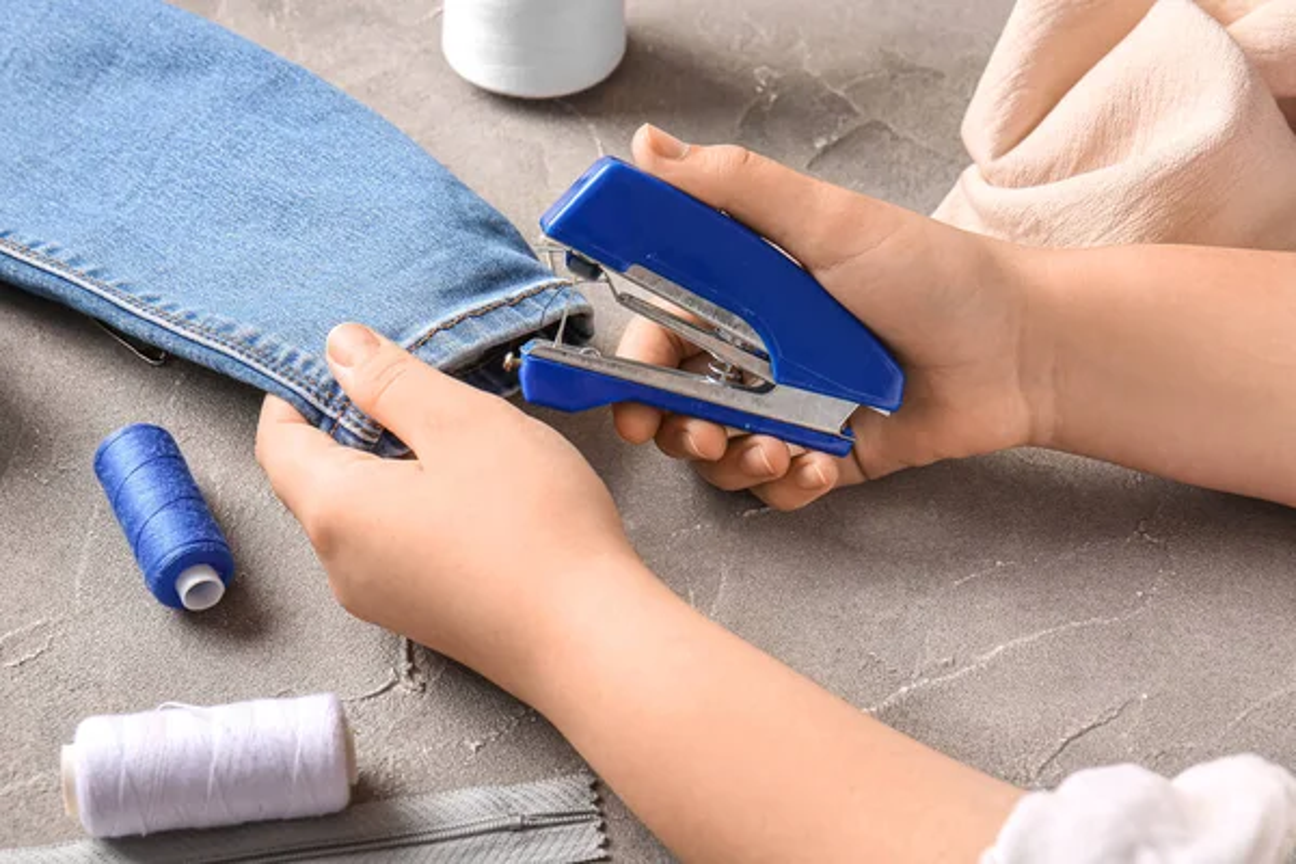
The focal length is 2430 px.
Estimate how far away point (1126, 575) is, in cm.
70.1
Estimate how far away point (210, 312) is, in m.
0.714
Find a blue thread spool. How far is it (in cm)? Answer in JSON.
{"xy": [165, 517], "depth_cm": 66.8}
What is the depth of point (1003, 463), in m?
0.732
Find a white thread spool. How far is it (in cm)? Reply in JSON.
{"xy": [208, 765], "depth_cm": 61.2}
